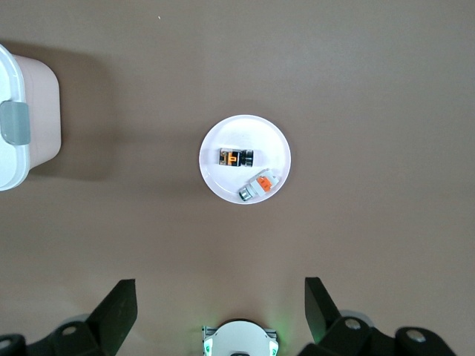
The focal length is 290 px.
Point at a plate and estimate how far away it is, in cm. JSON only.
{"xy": [240, 131], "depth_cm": 57.5}
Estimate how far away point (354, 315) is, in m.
0.70
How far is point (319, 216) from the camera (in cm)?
62.7
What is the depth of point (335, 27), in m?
0.52
